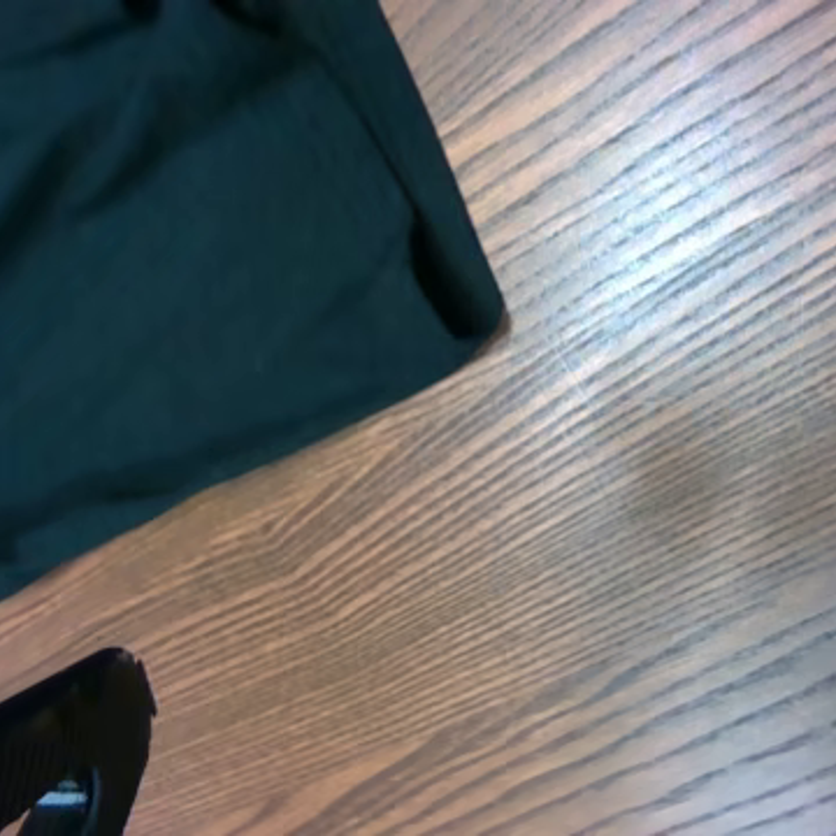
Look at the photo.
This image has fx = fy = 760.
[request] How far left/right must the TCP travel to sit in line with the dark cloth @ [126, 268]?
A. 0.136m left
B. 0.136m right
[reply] A. 0.136m left
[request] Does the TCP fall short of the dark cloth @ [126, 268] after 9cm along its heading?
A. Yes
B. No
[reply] A. Yes
